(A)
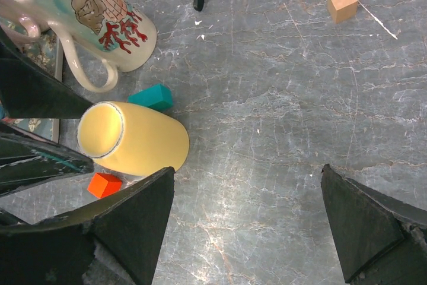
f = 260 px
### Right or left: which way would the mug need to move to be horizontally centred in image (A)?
right

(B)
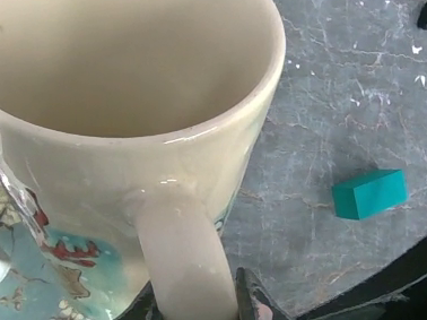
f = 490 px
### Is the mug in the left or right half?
left

